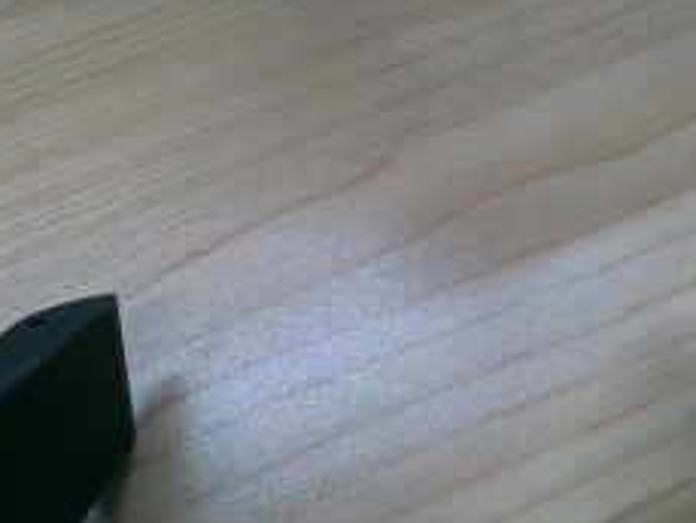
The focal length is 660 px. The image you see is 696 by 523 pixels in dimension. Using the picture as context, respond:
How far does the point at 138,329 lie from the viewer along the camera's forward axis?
0.134 meters

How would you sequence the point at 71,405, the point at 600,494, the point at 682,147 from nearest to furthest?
the point at 71,405 < the point at 600,494 < the point at 682,147

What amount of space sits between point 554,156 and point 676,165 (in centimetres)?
2.7

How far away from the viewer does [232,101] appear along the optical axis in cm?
16.1

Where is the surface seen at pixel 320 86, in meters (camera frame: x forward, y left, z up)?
(0.162, 0.007, 0.042)

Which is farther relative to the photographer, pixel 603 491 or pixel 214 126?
pixel 214 126

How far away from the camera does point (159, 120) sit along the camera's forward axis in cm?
15.9

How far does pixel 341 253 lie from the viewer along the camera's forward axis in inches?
5.51

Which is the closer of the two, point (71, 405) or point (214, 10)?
point (71, 405)

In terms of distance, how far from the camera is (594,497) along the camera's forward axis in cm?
11.5

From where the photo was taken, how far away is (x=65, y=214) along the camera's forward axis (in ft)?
0.482

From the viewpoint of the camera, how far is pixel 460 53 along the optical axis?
0.544 feet

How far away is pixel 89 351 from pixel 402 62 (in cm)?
10.9

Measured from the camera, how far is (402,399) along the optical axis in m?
0.125

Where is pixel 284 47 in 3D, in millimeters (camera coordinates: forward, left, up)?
(169, 16, 54)

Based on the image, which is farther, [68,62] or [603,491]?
[68,62]

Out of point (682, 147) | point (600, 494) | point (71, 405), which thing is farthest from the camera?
point (682, 147)

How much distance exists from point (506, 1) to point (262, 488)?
0.444ft

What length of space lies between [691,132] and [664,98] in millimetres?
11

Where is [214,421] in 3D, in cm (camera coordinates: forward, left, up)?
(12.4, 2.5, -3.0)

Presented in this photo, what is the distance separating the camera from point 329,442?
0.122 meters

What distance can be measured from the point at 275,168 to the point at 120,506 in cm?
8.1

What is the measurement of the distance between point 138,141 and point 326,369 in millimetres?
72
